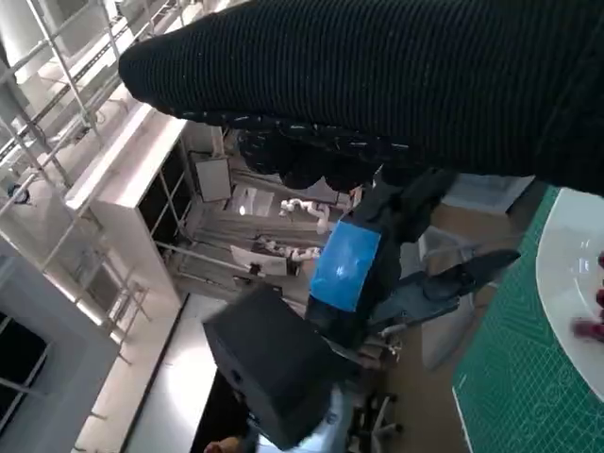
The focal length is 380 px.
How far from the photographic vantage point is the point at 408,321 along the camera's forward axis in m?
0.23

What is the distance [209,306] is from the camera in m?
3.68

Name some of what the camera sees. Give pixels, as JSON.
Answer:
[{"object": "glove", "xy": [396, 85]}]

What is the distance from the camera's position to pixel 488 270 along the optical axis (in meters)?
0.22

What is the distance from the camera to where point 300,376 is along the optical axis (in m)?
0.14

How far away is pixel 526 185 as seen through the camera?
173.0 centimetres

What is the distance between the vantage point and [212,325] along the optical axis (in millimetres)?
153

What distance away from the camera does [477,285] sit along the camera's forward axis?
22.6cm
